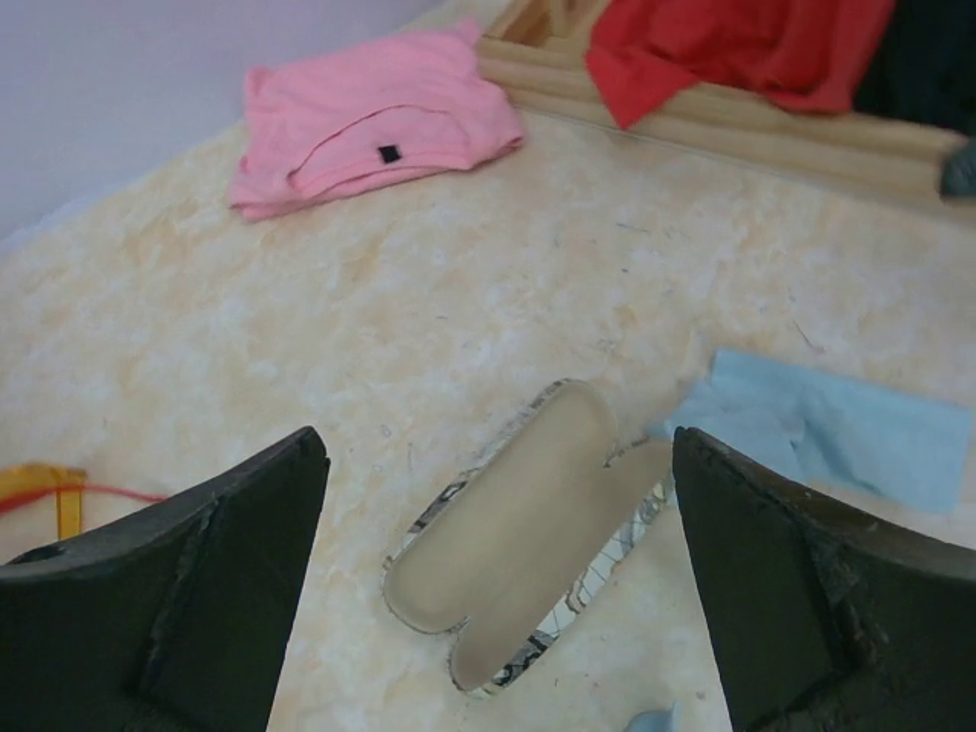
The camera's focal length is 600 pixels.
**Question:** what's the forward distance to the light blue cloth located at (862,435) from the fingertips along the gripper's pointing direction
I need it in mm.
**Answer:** 103 millimeters along the approach axis.

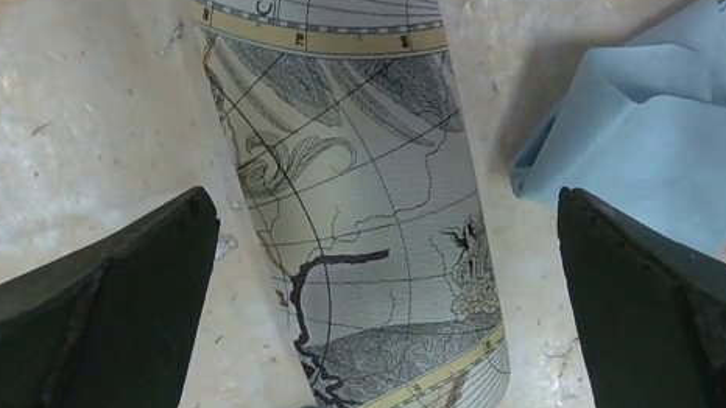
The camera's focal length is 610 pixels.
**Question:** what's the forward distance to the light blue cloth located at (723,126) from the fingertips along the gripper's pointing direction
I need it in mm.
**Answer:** 38 millimeters along the approach axis.

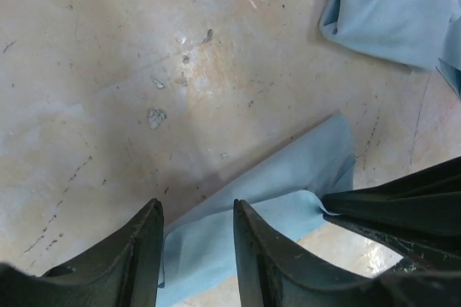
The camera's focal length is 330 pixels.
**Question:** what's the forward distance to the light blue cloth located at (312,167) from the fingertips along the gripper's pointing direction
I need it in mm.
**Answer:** 33 millimeters along the approach axis.

